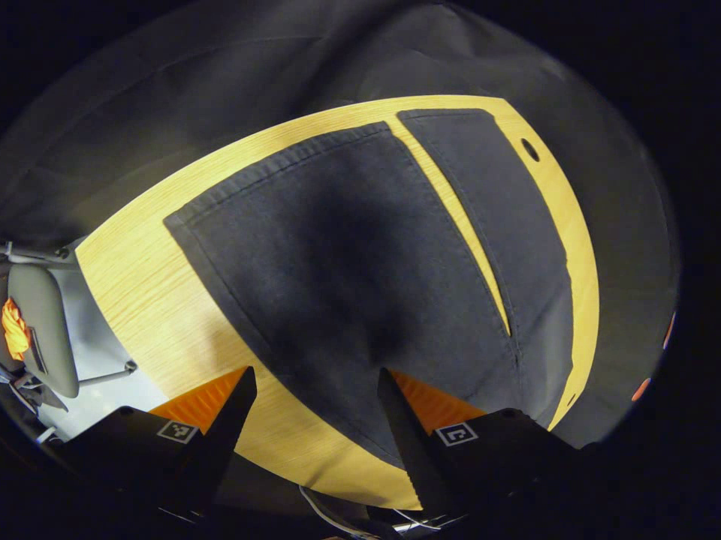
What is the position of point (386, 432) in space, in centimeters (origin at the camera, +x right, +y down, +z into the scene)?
(3.4, 17.9, 18.4)

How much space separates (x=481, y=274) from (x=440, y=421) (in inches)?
7.19

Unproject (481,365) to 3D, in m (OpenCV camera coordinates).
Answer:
(0.139, 0.117, 0.224)

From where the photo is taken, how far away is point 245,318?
0.154 metres

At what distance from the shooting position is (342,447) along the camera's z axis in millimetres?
172

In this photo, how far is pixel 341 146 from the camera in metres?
0.184

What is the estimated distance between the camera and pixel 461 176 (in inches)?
8.96

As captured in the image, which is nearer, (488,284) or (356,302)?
(356,302)

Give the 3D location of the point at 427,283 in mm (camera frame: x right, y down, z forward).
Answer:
(59, 13, 203)

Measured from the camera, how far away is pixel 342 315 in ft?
0.583

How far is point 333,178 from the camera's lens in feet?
0.594

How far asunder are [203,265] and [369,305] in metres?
0.131

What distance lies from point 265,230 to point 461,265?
0.177m

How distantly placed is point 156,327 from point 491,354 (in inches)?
12.94

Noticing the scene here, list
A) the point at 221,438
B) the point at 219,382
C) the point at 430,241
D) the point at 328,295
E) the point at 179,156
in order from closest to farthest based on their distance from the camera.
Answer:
the point at 221,438 → the point at 219,382 → the point at 328,295 → the point at 430,241 → the point at 179,156

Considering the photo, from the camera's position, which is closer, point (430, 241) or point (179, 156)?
point (430, 241)

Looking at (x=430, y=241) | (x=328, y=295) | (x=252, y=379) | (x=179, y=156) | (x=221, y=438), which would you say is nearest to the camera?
(x=221, y=438)

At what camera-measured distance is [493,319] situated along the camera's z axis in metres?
0.232

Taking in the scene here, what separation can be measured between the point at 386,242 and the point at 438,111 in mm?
223

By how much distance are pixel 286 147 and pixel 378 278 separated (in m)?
0.145

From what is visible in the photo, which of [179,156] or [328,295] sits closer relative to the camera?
[328,295]

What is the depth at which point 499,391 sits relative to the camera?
0.232 meters

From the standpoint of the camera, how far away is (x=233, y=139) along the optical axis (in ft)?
1.887
